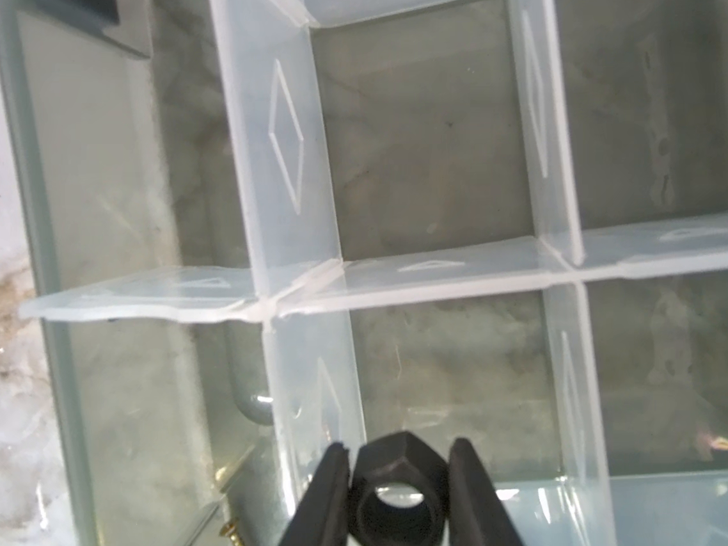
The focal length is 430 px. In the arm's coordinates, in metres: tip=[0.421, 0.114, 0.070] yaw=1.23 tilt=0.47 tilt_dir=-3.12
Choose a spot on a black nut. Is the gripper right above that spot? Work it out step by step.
Black nut: at (398, 534)
Where the gripper would land: (396, 466)
Error right in the picture ~ 0.001 m
Error up in the picture ~ -0.008 m
Picture right, in the arm's axes = (cos(yaw), sin(yaw)) = (cos(1.23), sin(1.23)) = (0.334, 0.942)
Picture up, in the arm's axes = (-sin(yaw), cos(yaw)) = (-0.942, 0.334)
Move = error right * picture right + error up * picture up = 0.001 * (0.334, 0.942) + (-0.008) * (-0.942, 0.334) = (0.008, -0.002) m
Target = tip + move = (0.421, 0.114) + (0.008, -0.002) = (0.429, 0.112) m
Length of the move = sqrt(0.008**2 + (-0.002)**2) = 0.008 m
Lined up (within 0.02 m)? 0.008 < 0.02, so yes
